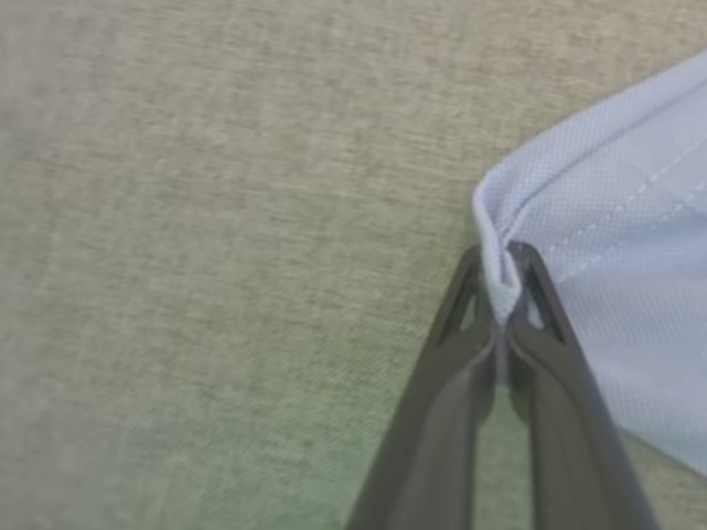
[request] Is the spot at pixel (454,432) located more distant from the camera compared to the spot at pixel (494,239)? True or false?
[reply] false
[request] How far from the spot at pixel (632,238) is the spot at pixel (292,142) in cm? Number only.
[reply] 7.3
[request] So how far away from us is the spot at pixel (292,142) in this picture in cm? Number only.
[reply] 11.7
[request] I'd like to know the distance between the spot at pixel (454,432) and the spot at pixel (212,10). I need it in cm. Number only.
[reply] 10.8
